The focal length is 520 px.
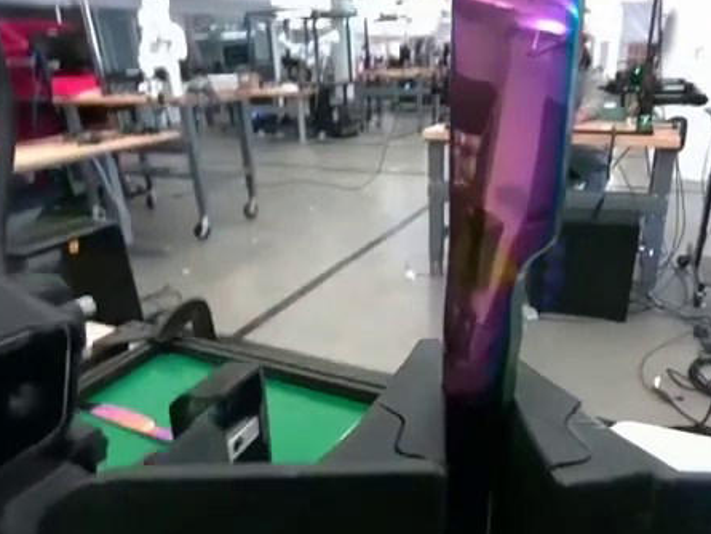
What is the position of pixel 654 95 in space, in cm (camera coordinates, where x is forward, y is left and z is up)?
(274.4, -169.2, 97.6)

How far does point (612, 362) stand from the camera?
215.4 centimetres

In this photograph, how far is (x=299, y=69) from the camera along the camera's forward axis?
5258 millimetres

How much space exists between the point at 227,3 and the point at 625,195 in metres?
4.164

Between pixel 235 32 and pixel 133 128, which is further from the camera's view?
pixel 235 32

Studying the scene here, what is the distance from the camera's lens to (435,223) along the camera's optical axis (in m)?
3.146

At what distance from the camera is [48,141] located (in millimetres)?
3187

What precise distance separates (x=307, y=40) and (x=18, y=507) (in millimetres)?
5622

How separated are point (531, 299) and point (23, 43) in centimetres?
364.5

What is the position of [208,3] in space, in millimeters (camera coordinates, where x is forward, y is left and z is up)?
(4956, 1342, 2434)

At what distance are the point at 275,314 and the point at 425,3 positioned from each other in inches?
169.33

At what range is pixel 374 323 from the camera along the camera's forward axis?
2.496 metres

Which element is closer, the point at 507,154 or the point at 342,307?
the point at 507,154

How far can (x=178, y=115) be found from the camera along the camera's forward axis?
365.4cm

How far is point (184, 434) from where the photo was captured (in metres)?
0.187

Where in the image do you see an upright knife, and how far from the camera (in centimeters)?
(507, 189), 6.5 centimeters

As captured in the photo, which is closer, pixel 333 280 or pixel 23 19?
pixel 333 280

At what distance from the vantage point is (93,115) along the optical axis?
375.8 centimetres
